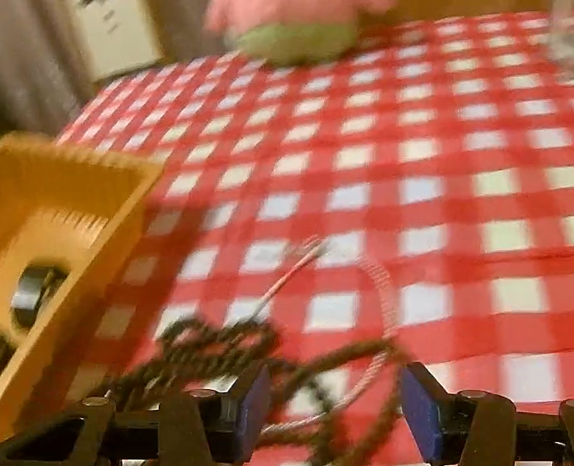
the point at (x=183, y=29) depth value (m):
1.59
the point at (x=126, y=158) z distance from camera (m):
0.39
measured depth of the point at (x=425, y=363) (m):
0.24
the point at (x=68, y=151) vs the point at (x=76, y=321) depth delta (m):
0.09
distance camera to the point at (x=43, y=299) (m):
0.31
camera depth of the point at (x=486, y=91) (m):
0.43
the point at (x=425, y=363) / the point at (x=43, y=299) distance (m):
0.26
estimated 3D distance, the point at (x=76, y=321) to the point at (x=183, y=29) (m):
1.51
